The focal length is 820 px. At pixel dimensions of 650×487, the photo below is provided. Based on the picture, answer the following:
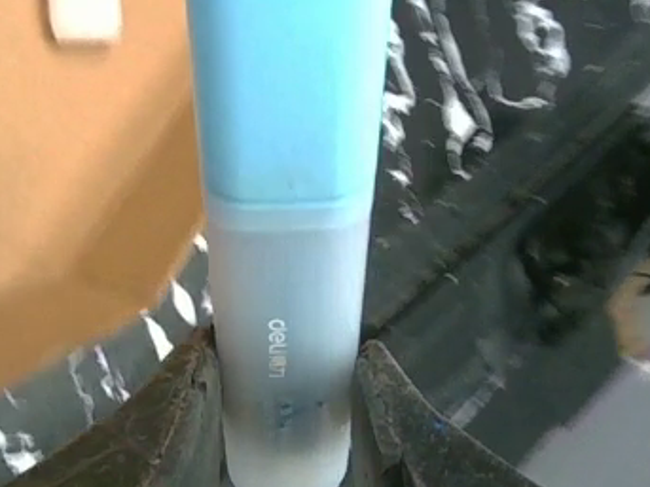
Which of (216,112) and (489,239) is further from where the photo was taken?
(489,239)

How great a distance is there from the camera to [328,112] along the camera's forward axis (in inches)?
3.77

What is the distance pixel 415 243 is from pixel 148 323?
139mm

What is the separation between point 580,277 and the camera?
443 mm

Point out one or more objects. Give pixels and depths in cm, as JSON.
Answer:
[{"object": "blue highlighter", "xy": [288, 44], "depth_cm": 9.0}]

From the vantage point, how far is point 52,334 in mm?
228

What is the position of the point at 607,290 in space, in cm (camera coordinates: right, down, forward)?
(15.6, 2.6, 45.8)

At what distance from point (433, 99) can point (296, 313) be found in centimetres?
27.8

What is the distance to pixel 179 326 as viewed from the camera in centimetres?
30.5

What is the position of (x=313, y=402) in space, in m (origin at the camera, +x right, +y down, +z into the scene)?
(-0.002, 0.025, 0.129)

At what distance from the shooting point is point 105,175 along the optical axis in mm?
281

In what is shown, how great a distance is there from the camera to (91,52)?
27.5 centimetres

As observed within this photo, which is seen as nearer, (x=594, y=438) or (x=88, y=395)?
(x=88, y=395)

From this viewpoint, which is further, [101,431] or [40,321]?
[40,321]

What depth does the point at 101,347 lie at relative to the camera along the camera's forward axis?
28.6 cm

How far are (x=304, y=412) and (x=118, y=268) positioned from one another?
0.139 metres

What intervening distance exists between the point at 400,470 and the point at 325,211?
0.114 feet

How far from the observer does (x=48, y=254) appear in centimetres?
27.0
